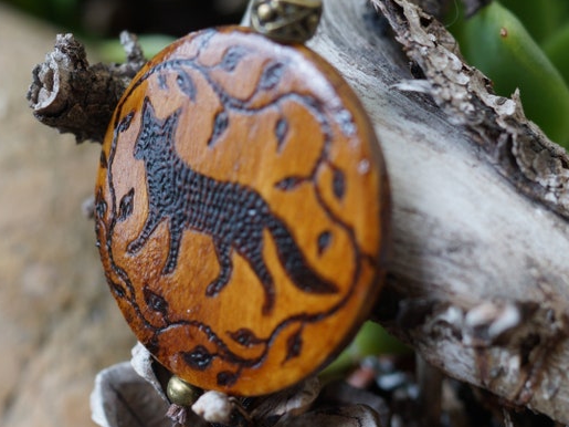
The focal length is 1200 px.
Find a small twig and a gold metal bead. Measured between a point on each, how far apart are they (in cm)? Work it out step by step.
Small twig: pixel (81, 87), depth ≈ 14.6 cm
Gold metal bead: pixel (285, 14), depth ≈ 13.0 cm
Difference in the image plane ≈ 2.5 cm
Depth difference = 14.6 − 13.0 = 1.6 cm
Total distance = √(difference in the image plane² + depth difference²) = √(2.5² + 1.6²) = 3.0 cm
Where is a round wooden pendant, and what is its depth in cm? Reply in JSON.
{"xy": [241, 209], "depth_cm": 13.1}
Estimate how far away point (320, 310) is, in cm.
12.5
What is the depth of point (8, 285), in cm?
18.8
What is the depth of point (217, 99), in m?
0.132
